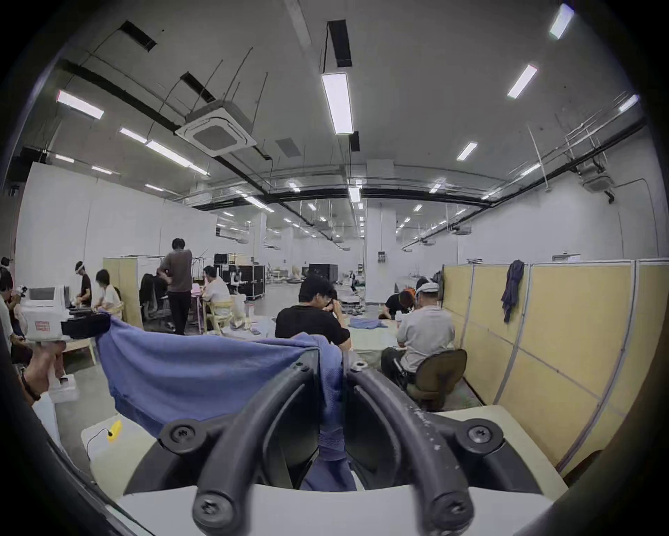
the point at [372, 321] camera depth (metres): 2.9
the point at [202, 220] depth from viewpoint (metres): 5.5
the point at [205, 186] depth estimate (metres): 7.2
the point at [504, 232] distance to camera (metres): 5.6
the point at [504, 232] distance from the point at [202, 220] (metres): 10.7
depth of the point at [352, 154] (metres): 6.2
